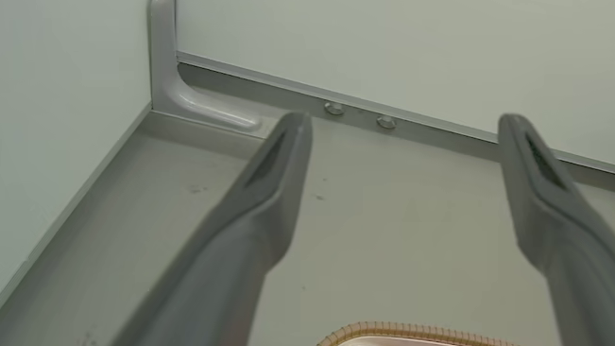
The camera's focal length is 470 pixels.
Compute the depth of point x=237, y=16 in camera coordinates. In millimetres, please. 716 millimeters, roughly.
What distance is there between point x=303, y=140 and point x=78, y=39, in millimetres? I get 437 millimeters.
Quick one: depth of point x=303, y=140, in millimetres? That's 102 millimeters.
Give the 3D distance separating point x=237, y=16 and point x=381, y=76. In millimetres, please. Around 246 millimeters, point to point.
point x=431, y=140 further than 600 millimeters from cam Yes.
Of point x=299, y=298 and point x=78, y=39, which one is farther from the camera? The farther one is point x=299, y=298.
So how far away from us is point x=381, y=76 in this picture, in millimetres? It's 744 millimeters away.
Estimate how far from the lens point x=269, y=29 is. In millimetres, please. It's roughly 722 millimeters from the lens.
